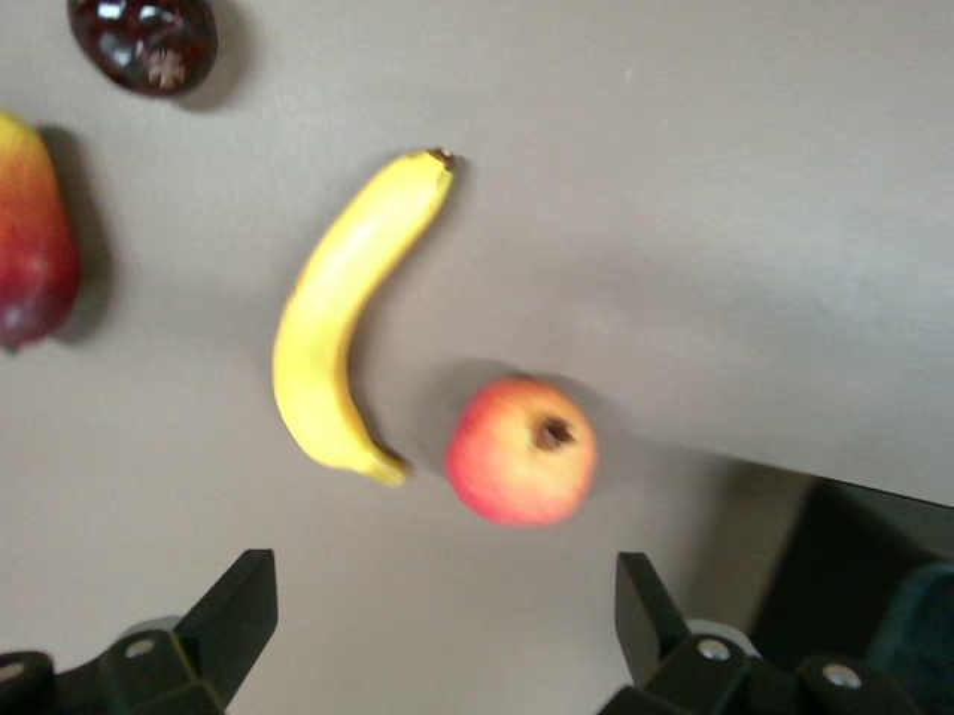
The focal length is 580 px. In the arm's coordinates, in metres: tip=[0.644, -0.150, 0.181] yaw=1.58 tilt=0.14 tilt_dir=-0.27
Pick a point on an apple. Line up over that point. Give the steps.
Apple: at (522, 447)
Where the gripper would land: (470, 433)
Gap right in the image ≈ 0.025 m
Gap up in the image ≈ -0.002 m
Image right, in the arm's axes = (cos(yaw), sin(yaw)) = (cos(1.58), sin(1.58)) = (-0.009, 1.000)
Image up, in the arm's axes = (-sin(yaw), cos(yaw)) = (-1.000, -0.009)
Move = gap right · image right + gap up · image up = 0.025 · (-0.009, 1.000) + (-0.002) · (-1.000, -0.009) = (0.002, 0.025) m
Goal = tip + move = (0.644, -0.150) + (0.002, 0.025) = (0.646, -0.125) m
Distance to move = √(0.002² + 0.025²) = 0.025 m
Lined up before the move (within 0.02 m)? 0.025 ≥ 0.02, so no
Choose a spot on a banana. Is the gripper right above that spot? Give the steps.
Banana: at (382, 222)
Where the gripper would land: (470, 433)
Gap right in the image ≈ -0.043 m
Gap up in the image ≈ 0.103 m
Image right, in the arm's axes = (cos(yaw), sin(yaw)) = (cos(1.58), sin(1.58)) = (-0.009, 1.000)
Image up, in the arm's axes = (-sin(yaw), cos(yaw)) = (-1.000, -0.009)
Move = gap right · image right + gap up · image up = -0.043 · (-0.009, 1.000) + 0.103 · (-1.000, -0.009) = (-0.103, -0.044) m
Goal = tip + move = (0.644, -0.150) + (-0.103, -0.044) = (0.541, -0.194) m
Distance to move = √((-0.103)² + (-0.044)²) = 0.112 m
Lined up (within 0.02 m)? 0.112 ≥ 0.02, so no
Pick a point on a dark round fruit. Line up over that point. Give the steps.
Dark round fruit: at (154, 45)
Where the gripper would land: (470, 433)
Gap right in the image ≈ -0.141 m
Gap up in the image ≈ 0.183 m
Image right, in the arm's axes = (cos(yaw), sin(yaw)) = (cos(1.58), sin(1.58)) = (-0.009, 1.000)
Image up, in the arm's axes = (-sin(yaw), cos(yaw)) = (-1.000, -0.009)
Move = gap right · image right + gap up · image up = -0.141 · (-0.009, 1.000) + 0.183 · (-1.000, -0.009) = (-0.182, -0.143) m
Goal = tip + move = (0.644, -0.150) + (-0.182, -0.143) = (0.462, -0.293) m
Distance to move = √((-0.182)² + (-0.143)²) = 0.231 m
Lined up before the move (within 0.02 m)? 0.231 ≥ 0.02, so no
